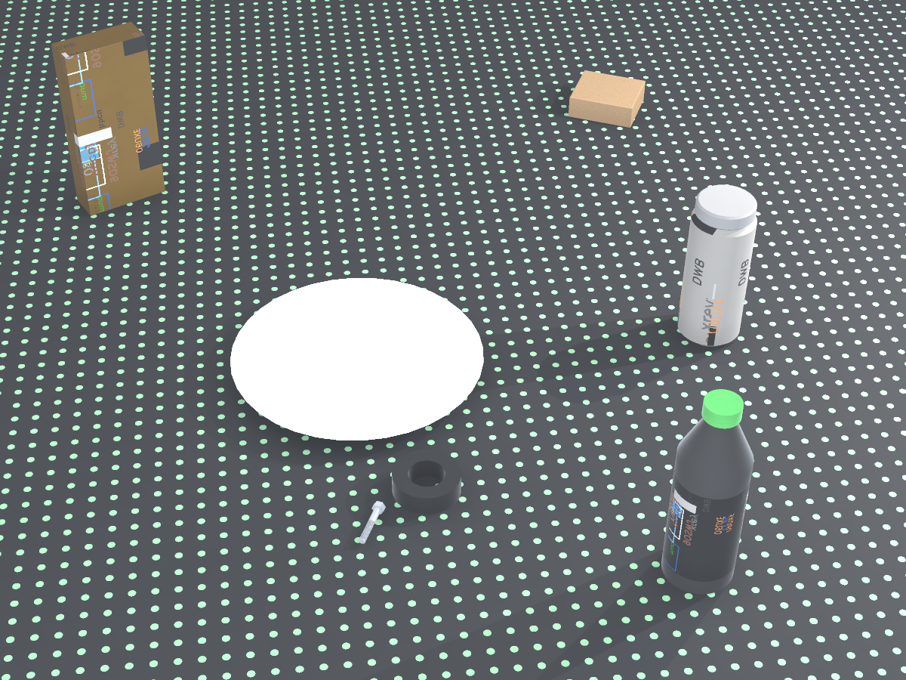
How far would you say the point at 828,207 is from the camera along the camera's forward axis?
170.3 centimetres

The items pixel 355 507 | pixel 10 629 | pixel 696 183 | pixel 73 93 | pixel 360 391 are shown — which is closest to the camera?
pixel 10 629

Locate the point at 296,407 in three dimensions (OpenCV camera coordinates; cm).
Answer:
(-14.2, 6.1, 143.0)

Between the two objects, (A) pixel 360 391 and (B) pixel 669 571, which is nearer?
(B) pixel 669 571

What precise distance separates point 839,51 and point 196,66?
31.38 inches

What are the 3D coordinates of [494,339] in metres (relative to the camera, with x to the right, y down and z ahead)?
(0.040, 0.000, 1.523)

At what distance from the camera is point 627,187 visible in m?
1.728

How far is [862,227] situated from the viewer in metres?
1.675

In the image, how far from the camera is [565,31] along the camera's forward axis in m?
2.001

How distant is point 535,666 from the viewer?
47.90 inches

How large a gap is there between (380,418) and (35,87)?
28.89 inches

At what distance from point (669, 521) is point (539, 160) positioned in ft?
2.040

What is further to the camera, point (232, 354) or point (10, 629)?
point (232, 354)

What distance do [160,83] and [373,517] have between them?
77.8 centimetres

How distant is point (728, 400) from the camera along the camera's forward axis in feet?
3.888

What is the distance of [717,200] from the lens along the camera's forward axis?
1.440 metres

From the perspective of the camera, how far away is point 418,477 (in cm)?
137.5
